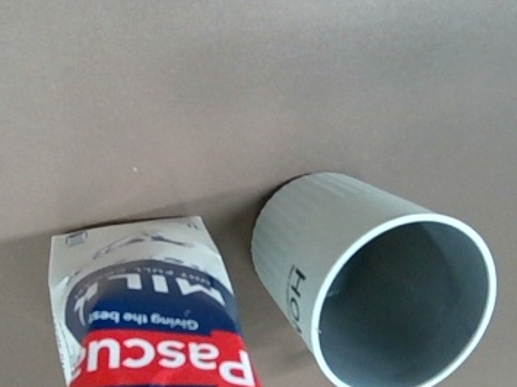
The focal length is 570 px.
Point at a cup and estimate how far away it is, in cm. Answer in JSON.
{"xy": [381, 282], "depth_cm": 30.8}
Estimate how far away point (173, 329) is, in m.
0.139
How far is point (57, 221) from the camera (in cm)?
28.1
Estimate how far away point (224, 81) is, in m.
0.273
